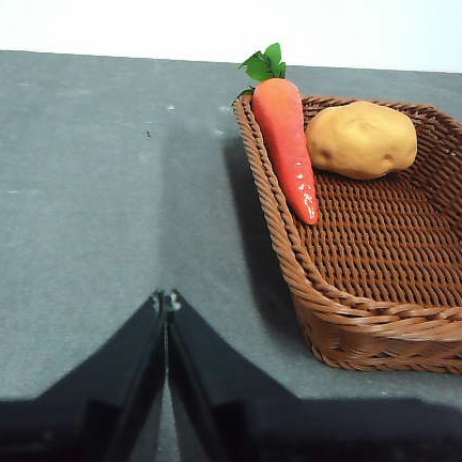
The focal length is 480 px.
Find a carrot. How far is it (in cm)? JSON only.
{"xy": [278, 108], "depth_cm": 39.5}
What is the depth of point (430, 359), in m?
0.24
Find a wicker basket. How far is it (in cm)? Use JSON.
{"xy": [391, 277], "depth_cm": 31.5}
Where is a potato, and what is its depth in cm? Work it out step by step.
Pixel: (362, 138)
Endpoints: (353, 103), (370, 178)
Apparent size = √((370 − 353)² + (178 − 103)²) = 77 px
Real size ≈ 6.3 cm
Distance = focal length × real size ÷ apparent size = 480 × 6.3 ÷ 77 = 39.3 cm
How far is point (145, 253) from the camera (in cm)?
33.3
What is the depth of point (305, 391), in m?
0.25
